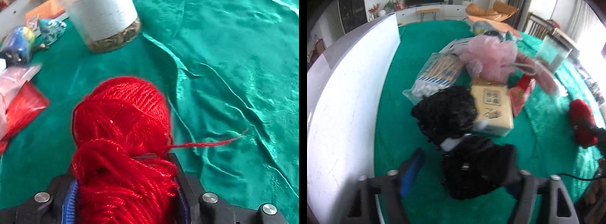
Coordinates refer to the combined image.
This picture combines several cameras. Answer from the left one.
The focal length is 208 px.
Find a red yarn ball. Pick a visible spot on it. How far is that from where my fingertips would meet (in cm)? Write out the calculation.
Where the fingertips would meet: at (125, 161), depth ~ 12.9 cm
Red yarn ball: at (122, 167), depth ~ 9.1 cm
Ahead = object depth - fingertip depth = 9.1 - 12.9 = -3.8 cm
Right of the fingertips ~ -0.2 cm
Down from the fingertips ~ -0.8 cm
Total distance = sqrt(ahead**2 + right**2 + down**2) = sqrt((-3.8)**2 + (-0.2)**2 + (-0.8)**2) = 3.9 cm
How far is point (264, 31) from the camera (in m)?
0.176
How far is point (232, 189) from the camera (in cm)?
10.9
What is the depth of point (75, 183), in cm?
9.0
